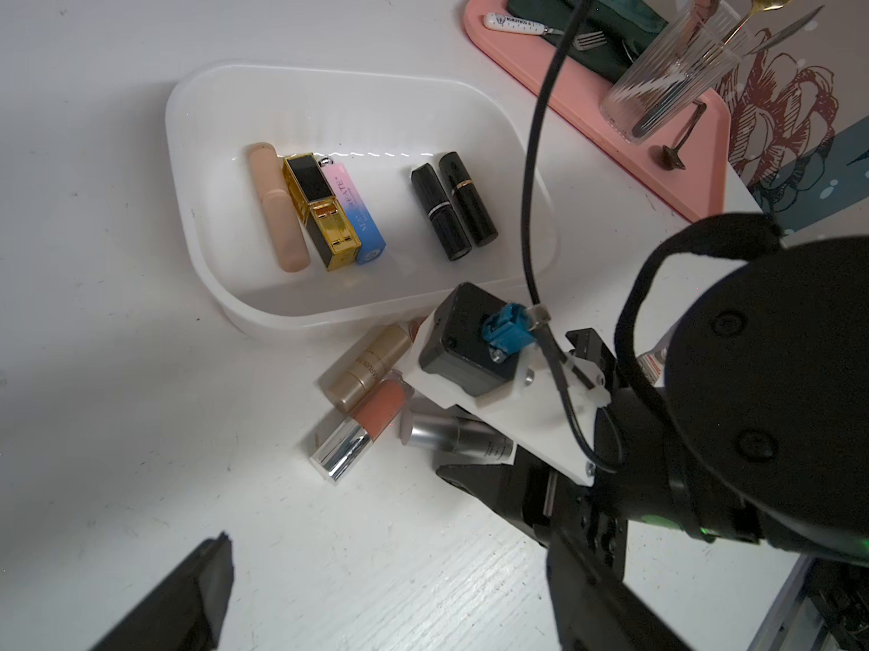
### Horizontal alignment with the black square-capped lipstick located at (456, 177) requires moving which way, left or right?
It's right for the black square-capped lipstick located at (456, 177).

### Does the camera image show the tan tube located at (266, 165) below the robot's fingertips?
No.

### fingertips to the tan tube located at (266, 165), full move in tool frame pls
86 mm to the left, 65 mm up and 226 mm forward in the gripper frame.

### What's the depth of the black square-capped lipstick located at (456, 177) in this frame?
326 mm from the camera.

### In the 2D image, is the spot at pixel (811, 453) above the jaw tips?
Yes.

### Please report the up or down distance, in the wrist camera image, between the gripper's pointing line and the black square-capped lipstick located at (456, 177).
Approximately 52 mm up.

